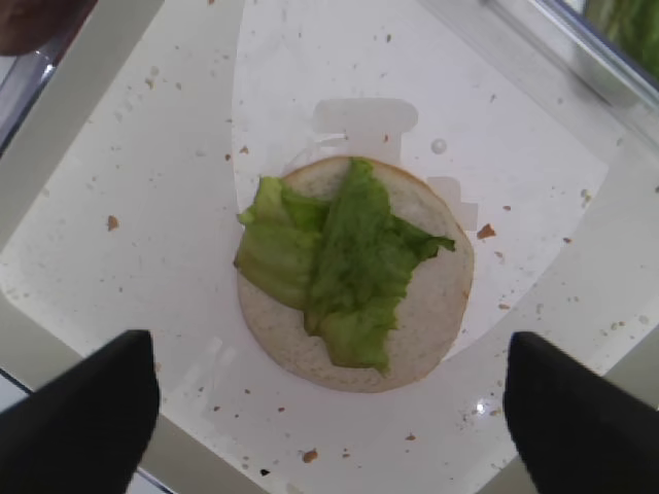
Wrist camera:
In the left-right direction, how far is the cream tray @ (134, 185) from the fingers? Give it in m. left by 0.082
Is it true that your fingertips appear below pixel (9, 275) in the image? yes
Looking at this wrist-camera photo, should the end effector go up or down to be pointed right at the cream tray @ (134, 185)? up
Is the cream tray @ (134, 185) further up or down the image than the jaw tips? up
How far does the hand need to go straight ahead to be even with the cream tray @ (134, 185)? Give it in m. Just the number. 0.104
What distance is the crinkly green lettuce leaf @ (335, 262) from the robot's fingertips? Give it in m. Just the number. 0.069
